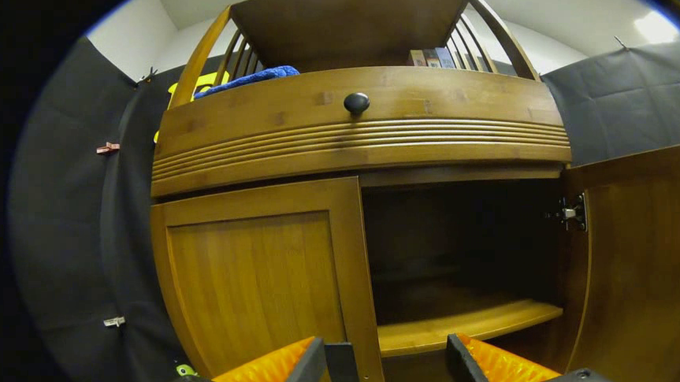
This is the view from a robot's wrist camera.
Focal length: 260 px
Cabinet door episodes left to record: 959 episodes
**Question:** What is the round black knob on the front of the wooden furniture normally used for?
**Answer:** It is normally used as a handle for pulling the drawer open.

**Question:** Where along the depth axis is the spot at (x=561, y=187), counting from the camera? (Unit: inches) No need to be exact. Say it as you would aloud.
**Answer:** Nine inches

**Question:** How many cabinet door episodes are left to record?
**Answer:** There are 959 episodes left to record.

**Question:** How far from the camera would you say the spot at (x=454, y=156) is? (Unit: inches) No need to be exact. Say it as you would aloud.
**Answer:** Ten inches

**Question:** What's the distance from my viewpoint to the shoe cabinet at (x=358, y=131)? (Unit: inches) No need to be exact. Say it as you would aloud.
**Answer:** Ten inches

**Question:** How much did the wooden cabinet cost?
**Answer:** Can't tell from the photo.

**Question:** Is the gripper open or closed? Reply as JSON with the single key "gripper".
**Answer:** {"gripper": "open"}

